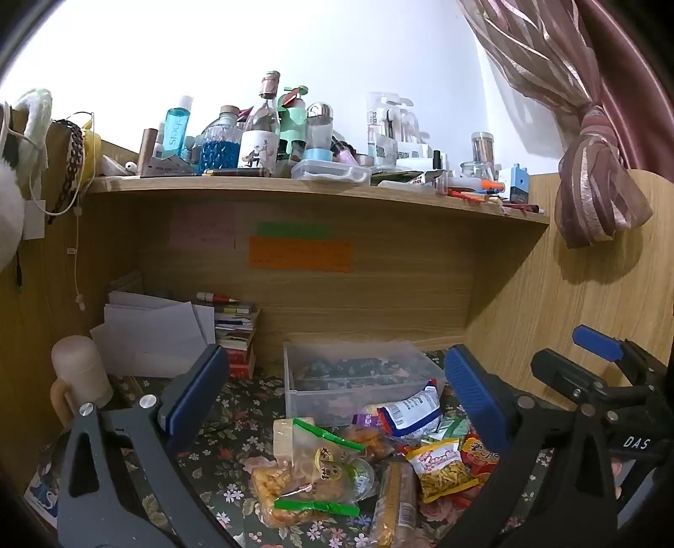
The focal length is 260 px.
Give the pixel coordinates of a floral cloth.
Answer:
[236, 426]

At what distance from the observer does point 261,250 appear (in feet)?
1.59

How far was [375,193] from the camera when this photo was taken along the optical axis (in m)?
0.29

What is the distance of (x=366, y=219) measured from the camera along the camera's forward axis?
507 mm

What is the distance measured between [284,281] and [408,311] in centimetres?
27.8

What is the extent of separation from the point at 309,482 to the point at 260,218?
43.2cm

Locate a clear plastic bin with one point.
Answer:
(294,379)

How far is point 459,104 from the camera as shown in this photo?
0.50 m

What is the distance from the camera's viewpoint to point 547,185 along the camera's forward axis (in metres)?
0.34

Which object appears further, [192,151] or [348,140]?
[348,140]

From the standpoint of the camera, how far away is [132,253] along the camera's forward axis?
40.5cm

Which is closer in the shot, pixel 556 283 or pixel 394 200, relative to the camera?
pixel 394 200

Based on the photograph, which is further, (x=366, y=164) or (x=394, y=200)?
(x=366, y=164)

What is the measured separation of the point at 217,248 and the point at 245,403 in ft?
0.95

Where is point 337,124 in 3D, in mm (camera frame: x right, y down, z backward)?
(1, -305, -475)

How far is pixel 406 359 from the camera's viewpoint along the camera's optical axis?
0.50 meters

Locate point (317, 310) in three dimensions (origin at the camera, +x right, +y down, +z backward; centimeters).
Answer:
(-4.0, 7.6, -52.7)

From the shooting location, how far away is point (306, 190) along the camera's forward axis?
27.4 cm

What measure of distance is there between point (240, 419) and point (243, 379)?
0.09 metres
